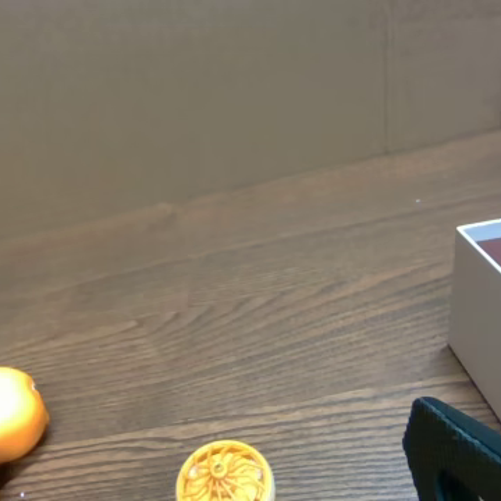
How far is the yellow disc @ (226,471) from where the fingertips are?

About 6.5 in.

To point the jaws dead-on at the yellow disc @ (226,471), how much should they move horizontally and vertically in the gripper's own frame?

0.8 in to the right / 5.3 in down.

